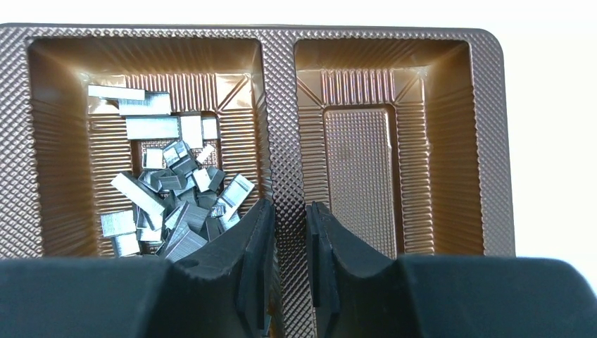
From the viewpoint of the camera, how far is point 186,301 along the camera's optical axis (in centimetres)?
4.3

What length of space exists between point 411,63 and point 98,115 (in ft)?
0.59

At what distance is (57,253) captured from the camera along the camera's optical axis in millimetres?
134

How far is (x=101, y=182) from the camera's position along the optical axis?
6.43 inches

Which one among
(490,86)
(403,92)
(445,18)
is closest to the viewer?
(490,86)

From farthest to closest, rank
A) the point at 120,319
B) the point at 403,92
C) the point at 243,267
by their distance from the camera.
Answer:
the point at 403,92 → the point at 243,267 → the point at 120,319

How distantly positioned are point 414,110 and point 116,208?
184 mm

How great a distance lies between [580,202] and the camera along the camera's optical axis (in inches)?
9.29

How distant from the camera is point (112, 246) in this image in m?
0.16

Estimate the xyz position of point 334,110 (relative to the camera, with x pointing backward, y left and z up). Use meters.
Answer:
(-0.186, -0.023, 0.035)

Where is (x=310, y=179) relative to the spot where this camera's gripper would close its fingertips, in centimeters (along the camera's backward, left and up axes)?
(-3.6, -1.1, 1.2)

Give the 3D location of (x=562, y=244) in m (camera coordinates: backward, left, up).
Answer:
(-0.233, -0.205, -0.059)

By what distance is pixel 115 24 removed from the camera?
127 mm

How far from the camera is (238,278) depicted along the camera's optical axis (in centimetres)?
6.7

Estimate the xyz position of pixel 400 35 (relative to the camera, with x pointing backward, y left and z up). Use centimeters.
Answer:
(-14.8, -5.1, 6.5)

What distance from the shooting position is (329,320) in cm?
7.7

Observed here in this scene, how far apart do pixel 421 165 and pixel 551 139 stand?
0.400 ft

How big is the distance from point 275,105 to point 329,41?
41 mm

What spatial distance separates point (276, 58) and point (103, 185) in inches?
4.52

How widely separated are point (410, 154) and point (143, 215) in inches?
6.39

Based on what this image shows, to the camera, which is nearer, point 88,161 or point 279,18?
point 88,161

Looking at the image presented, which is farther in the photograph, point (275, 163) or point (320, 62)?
point (320, 62)

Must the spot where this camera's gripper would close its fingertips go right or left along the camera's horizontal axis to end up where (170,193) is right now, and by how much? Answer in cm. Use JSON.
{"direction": "left", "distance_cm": 6.6}

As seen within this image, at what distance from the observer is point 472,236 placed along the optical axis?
6.54 inches

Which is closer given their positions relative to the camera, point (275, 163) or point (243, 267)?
point (243, 267)

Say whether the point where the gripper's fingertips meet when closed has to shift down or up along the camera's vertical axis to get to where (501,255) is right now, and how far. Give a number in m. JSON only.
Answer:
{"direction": "down", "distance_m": 0.027}

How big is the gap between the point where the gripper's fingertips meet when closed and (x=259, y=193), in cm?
3.3
